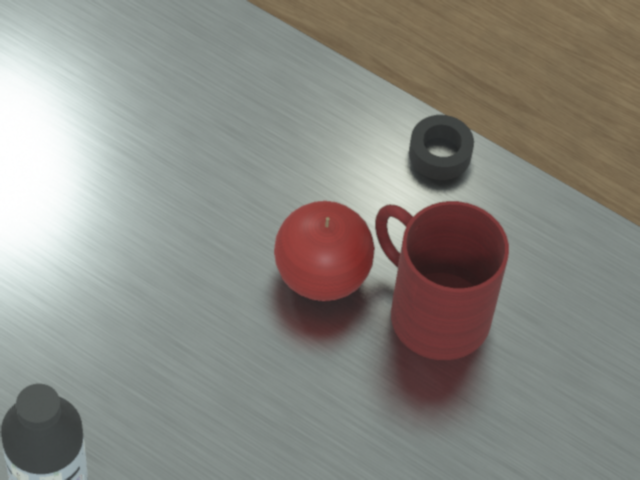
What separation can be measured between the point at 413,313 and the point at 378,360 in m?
0.058

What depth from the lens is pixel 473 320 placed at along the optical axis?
1.521 meters

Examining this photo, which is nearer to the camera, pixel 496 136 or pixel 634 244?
pixel 634 244

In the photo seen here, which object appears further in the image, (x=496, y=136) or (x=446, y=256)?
(x=496, y=136)

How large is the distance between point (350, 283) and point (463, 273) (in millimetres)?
102

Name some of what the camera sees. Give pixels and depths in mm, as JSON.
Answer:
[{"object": "bottle", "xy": [43, 437], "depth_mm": 1388}]

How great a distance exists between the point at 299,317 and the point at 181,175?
0.162 m

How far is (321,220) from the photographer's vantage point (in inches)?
60.70

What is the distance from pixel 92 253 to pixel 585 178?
1259 mm

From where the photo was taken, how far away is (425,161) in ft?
5.382

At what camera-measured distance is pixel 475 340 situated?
61.19 inches

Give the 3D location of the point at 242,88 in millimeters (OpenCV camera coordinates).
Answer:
(-65, -127, 1693)

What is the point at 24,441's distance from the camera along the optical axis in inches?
54.77

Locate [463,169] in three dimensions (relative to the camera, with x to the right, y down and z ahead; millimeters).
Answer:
(118, -58, 1655)

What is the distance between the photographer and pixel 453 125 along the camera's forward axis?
1661 mm

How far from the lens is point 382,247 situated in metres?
1.578

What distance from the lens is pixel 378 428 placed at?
1.531 m

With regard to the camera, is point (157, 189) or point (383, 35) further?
point (383, 35)
